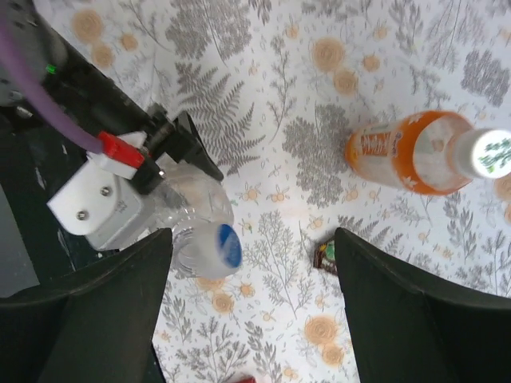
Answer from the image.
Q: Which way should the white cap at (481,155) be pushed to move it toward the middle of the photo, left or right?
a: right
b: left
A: b
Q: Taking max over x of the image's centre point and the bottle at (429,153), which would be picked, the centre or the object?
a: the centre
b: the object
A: b
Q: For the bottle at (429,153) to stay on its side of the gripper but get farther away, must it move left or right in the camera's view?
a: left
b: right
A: b
